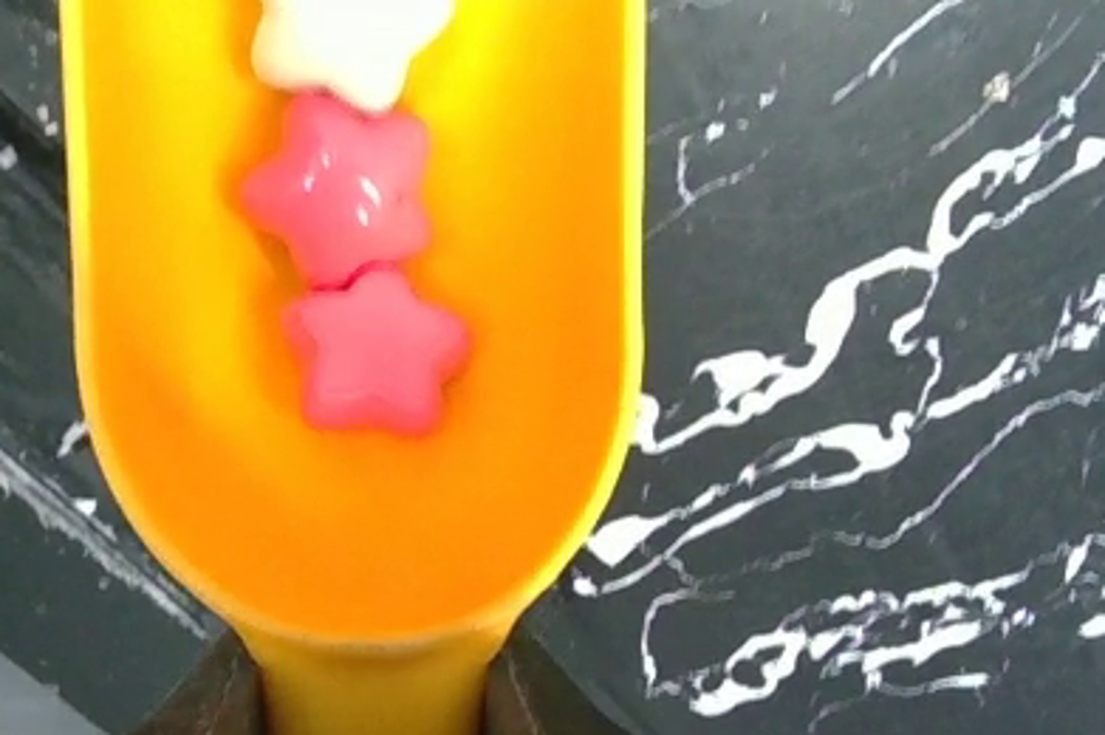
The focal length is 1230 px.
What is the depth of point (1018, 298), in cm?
31.7
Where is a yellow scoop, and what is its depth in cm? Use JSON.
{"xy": [371, 547], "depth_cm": 13.5}
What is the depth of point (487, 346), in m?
0.14
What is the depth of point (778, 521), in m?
0.36
